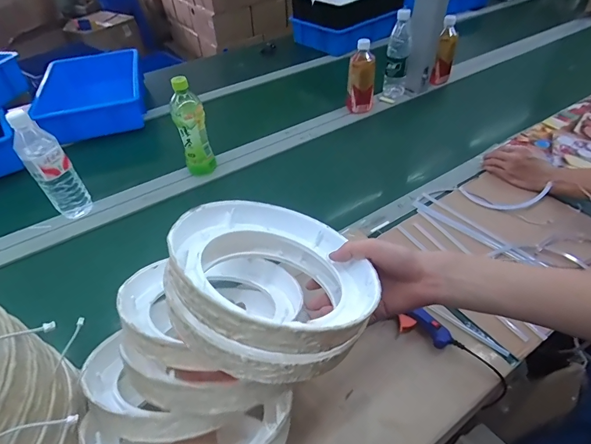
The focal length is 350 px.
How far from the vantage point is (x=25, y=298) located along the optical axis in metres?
0.741

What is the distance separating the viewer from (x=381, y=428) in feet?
1.426

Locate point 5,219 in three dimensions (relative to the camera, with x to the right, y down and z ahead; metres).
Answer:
(-0.781, -0.008, 0.933)

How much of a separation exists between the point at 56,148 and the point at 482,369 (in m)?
0.804

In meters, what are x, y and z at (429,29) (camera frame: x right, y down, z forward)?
(0.380, -0.545, 0.992)

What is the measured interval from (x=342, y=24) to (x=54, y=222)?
3.961 feet

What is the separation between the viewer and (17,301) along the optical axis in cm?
73.0

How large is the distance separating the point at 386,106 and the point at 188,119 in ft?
1.970

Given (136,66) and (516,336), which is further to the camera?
(136,66)

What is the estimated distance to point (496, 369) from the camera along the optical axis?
50.1cm

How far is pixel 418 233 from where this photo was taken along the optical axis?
0.660 meters

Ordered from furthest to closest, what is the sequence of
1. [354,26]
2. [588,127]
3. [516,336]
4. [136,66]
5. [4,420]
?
[354,26], [136,66], [588,127], [516,336], [4,420]

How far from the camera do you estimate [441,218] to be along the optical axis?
683 millimetres

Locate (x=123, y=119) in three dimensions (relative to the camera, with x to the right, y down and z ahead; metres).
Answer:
(-0.483, -0.288, 0.975)

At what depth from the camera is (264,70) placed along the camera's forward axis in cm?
149.6

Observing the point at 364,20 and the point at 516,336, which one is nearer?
the point at 516,336

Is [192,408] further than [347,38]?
No

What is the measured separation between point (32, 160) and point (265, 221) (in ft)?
1.582

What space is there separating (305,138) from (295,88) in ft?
1.758

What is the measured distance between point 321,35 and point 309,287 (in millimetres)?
1215

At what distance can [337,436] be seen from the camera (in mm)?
430

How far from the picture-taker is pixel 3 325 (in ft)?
1.006

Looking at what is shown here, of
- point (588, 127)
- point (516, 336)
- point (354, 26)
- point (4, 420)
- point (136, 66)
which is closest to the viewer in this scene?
point (4, 420)
